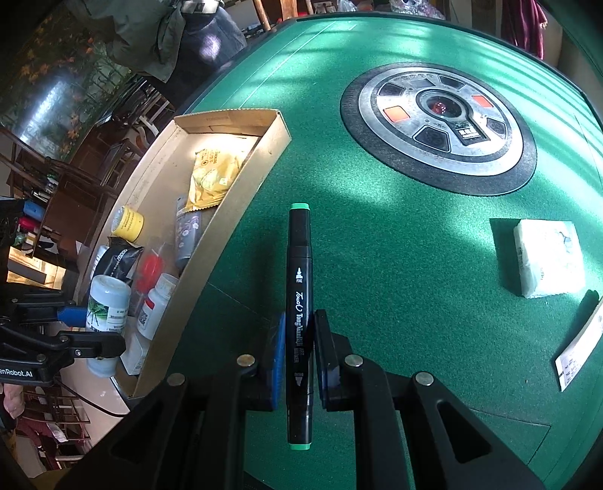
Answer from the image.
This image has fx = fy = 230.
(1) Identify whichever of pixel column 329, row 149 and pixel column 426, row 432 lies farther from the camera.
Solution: Pixel column 329, row 149.
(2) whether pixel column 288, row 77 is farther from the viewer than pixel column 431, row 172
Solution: Yes.
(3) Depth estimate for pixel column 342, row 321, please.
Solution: 13.9cm.
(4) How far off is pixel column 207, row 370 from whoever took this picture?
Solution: 15.7cm.
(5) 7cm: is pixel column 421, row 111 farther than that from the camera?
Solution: Yes.
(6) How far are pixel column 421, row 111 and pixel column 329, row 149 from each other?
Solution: 10.2cm.
